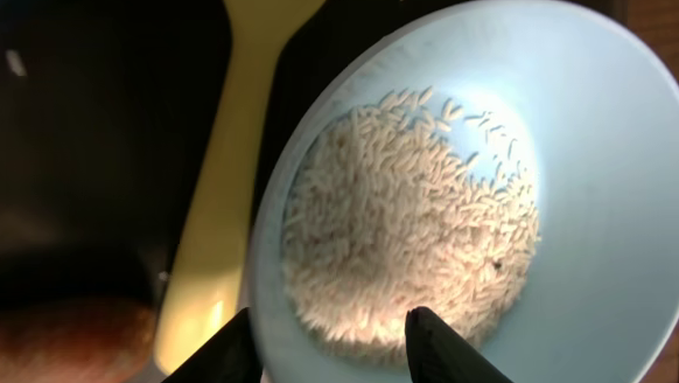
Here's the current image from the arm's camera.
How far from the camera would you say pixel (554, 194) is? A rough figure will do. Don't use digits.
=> twelve centimetres
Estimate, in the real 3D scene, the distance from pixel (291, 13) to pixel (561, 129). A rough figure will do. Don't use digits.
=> eight centimetres
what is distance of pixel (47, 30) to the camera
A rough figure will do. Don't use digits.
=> ten centimetres
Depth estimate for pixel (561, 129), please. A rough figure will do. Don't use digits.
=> eleven centimetres
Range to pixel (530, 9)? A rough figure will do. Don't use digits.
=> eight centimetres
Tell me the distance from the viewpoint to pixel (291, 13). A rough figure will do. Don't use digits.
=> ten centimetres
